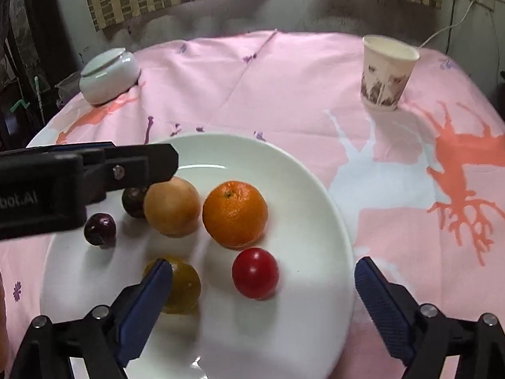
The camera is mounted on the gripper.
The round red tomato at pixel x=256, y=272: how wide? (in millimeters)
Roughly 29mm
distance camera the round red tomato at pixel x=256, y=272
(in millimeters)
Roughly 141mm
